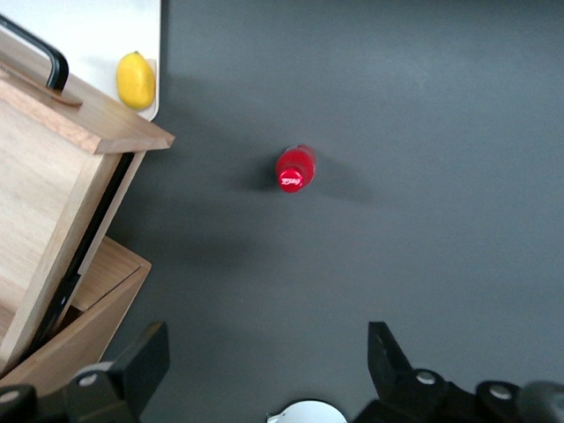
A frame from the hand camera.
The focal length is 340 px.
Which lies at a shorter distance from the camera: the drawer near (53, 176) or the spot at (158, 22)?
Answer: the drawer near (53, 176)
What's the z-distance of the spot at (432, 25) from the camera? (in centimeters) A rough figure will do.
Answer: 49 centimeters
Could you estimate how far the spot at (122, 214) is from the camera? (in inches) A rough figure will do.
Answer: 24 inches
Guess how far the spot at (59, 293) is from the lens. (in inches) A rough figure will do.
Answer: 14 inches
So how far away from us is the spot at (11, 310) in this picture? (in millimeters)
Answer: 400 millimeters
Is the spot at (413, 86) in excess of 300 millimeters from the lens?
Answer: yes
